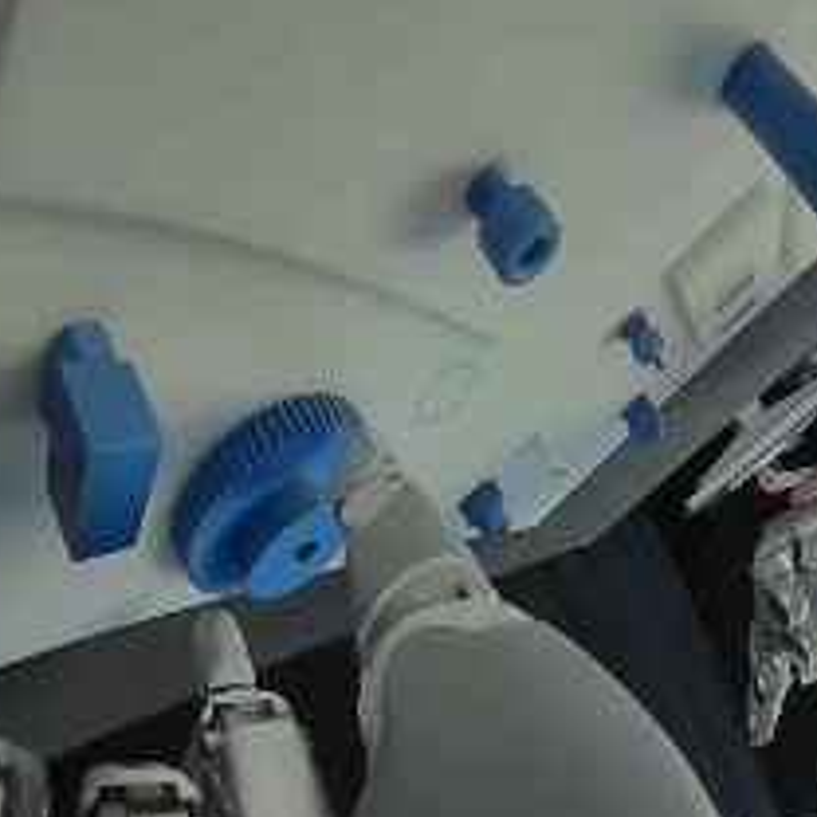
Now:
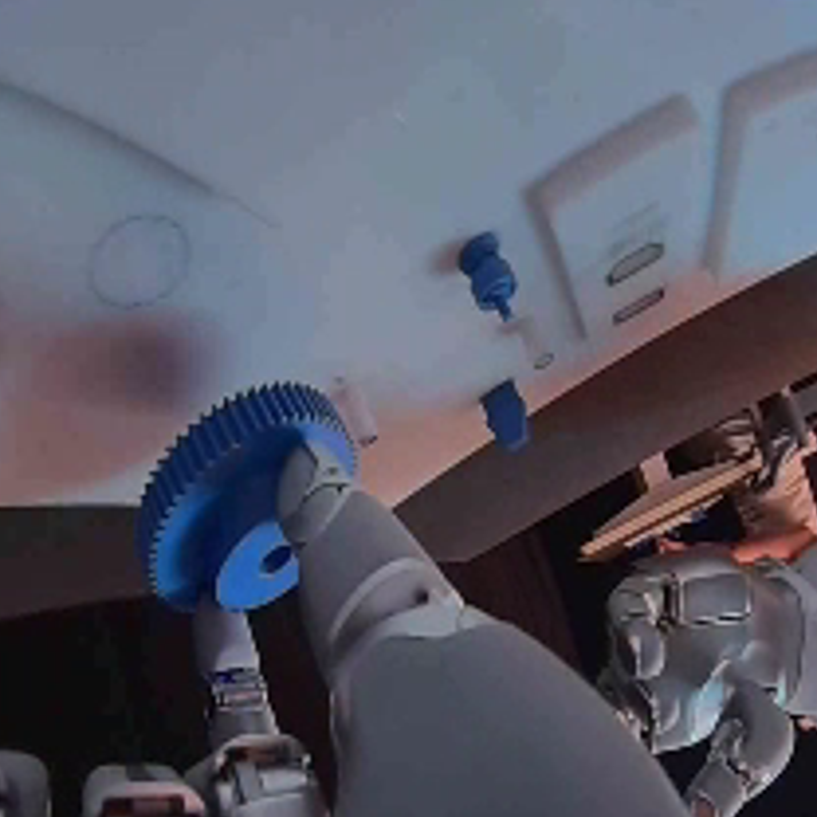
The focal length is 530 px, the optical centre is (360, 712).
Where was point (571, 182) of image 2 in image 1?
[693, 261]
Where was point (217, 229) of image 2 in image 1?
[489, 360]
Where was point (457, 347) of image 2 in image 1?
[616, 389]
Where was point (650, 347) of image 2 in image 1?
[744, 330]
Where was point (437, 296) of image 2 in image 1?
[603, 360]
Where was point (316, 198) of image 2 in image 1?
[547, 327]
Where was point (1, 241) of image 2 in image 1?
[373, 392]
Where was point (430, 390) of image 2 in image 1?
[589, 420]
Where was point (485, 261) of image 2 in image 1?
[640, 332]
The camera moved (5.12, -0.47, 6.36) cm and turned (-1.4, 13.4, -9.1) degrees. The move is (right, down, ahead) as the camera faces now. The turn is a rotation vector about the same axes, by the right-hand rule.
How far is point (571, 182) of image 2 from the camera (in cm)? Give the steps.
Same point in image 1: (693, 261)
Lens distortion: too large to triangulate
Depth ≈ 11.3 cm
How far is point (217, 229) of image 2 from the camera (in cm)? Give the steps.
Same point in image 1: (489, 360)
Lens distortion: too large to triangulate
Depth ≈ 9.8 cm
